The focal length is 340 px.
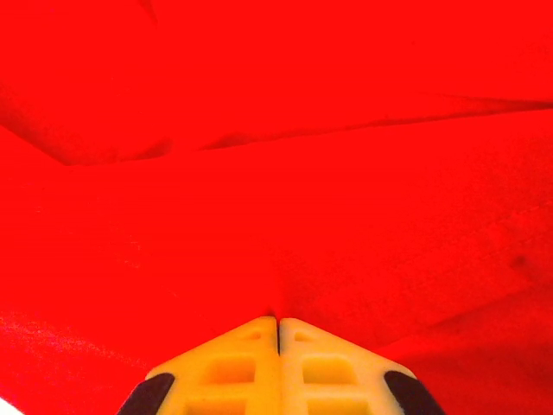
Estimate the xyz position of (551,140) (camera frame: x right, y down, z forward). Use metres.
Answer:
(0.076, -0.019, 0.092)

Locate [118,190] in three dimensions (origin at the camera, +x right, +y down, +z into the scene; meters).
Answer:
(-0.049, -0.006, 0.108)

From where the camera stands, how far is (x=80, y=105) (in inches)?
4.26

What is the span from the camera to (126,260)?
0.364 ft

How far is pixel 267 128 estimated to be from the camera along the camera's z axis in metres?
0.102

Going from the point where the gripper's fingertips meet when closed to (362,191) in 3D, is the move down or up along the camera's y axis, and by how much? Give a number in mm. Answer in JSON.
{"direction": "up", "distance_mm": 40}

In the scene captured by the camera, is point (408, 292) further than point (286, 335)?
Yes

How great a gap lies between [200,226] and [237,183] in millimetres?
18

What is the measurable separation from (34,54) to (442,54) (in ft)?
0.408

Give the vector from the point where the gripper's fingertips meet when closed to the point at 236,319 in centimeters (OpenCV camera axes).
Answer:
(-1.3, 0.0, 1.5)

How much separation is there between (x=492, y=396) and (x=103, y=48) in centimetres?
16.0

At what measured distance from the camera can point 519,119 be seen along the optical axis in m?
0.093

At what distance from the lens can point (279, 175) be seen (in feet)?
0.337

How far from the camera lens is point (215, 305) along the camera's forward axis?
109 mm

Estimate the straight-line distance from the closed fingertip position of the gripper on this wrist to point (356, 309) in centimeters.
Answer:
2.6

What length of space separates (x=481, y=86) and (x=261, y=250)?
7.7cm

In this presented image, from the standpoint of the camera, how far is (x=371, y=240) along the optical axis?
0.334 ft

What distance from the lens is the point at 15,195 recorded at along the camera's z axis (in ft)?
0.370

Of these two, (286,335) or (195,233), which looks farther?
(195,233)

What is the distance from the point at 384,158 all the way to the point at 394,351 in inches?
2.28

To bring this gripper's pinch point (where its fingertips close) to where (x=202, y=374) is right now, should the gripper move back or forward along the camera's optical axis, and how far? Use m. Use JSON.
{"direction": "back", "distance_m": 0.027}

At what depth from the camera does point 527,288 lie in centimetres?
9.6

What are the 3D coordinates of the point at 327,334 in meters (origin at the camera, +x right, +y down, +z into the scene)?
(0.013, 0.029, 0.080)

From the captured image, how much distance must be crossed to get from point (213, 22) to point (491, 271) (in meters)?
0.108
